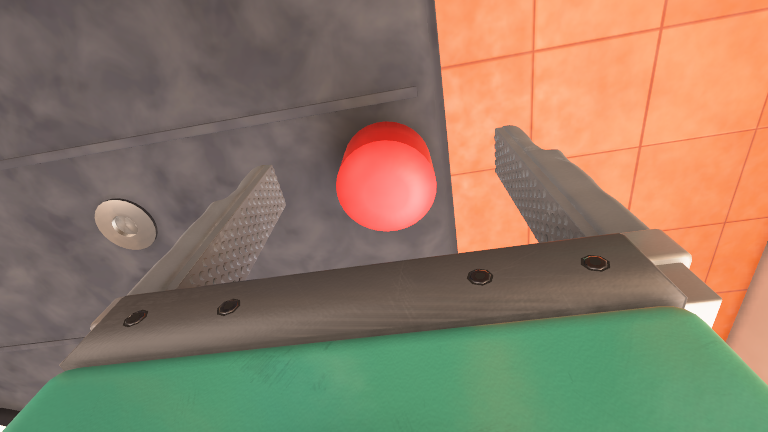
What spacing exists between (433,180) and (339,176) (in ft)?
0.210

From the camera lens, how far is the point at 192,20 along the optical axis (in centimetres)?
24.4

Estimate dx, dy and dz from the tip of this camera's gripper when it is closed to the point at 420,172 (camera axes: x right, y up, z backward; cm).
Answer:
(2.4, 0.5, -5.5)

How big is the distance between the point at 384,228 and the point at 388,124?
77mm

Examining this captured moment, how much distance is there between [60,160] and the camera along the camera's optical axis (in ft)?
0.972

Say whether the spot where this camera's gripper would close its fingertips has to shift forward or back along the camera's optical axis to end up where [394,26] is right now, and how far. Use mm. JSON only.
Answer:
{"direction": "forward", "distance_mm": 59}

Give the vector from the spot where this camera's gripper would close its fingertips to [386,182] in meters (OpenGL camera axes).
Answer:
(0.002, -0.002, -0.057)

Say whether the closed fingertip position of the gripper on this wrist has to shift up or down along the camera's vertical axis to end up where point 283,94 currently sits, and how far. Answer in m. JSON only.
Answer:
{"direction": "up", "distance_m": 0.065}

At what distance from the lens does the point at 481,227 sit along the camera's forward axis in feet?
3.808

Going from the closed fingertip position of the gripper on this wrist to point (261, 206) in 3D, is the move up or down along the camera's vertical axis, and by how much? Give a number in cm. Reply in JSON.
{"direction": "down", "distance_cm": 2.0}

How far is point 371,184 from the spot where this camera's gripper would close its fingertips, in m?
0.059

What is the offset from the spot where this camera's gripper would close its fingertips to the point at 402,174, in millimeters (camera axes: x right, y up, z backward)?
(12, 3, -54)

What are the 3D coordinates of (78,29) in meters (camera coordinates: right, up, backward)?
(-0.208, 0.127, -0.248)

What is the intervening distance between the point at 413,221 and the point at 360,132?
7.8 centimetres

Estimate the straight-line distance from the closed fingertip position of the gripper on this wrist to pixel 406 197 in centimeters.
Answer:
6.5

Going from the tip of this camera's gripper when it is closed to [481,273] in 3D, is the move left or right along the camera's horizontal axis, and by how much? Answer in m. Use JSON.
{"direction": "right", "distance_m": 0.018}

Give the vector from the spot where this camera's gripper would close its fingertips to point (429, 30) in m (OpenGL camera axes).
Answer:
(0.031, 0.102, -0.062)

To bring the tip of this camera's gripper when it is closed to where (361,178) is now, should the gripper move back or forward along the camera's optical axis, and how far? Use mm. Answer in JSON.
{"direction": "forward", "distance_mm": 57}

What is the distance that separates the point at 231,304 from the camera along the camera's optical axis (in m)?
0.074

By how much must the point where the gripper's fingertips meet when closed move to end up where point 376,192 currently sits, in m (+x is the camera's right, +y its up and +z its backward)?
(-0.005, -0.008, -0.061)
